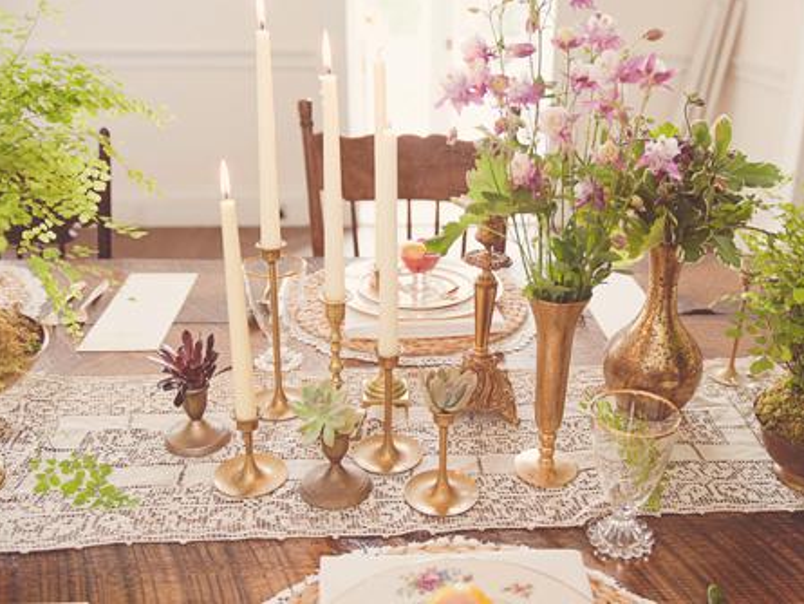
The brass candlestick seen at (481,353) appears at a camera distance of 124.7 cm.
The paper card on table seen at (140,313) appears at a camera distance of 145.5 cm.
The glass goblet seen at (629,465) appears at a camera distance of 103.2 cm.
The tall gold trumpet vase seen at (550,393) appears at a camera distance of 114.8 cm.
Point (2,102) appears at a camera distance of 105.2 cm.
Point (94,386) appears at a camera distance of 128.8 cm.
